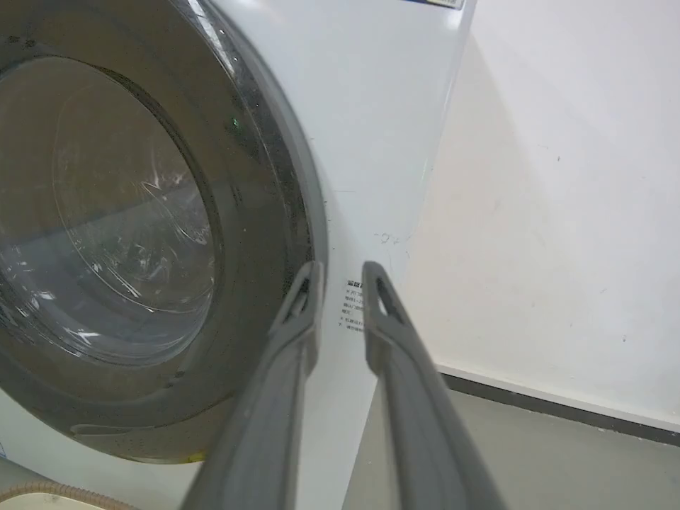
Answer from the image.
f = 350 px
**Question:** Estimate the depth separation of the point at (x=496, y=115) relative to the point at (x=377, y=179). Use a full sentence.
**Answer:** Along the optical axis, the point at (x=496, y=115) lies beyond the point at (x=377, y=179) by 0.393m.

**Question:** Is the point at (x=490, y=370) nearer than 0.5m to the camera or not? Yes or no?
**Answer:** No.

**Question:** Camera-wise, the point at (x=610, y=385) or the point at (x=300, y=151), which is closer? Use a full sentence.
**Answer:** Comparing the point at (x=610, y=385) with the point at (x=300, y=151), the nearer to the camera is the point at (x=300, y=151).

**Question:** I'm wondering how far the point at (x=256, y=296) is from the point at (x=377, y=179). Use a full sentence.
**Answer:** The direct distance between the point at (x=377, y=179) and the point at (x=256, y=296) works out to 0.128m.

**Question:** Give me the depth of the point at (x=646, y=158). Use a full sentence.
**Answer:** The distance between the lens and the point at (x=646, y=158) is 0.623m.

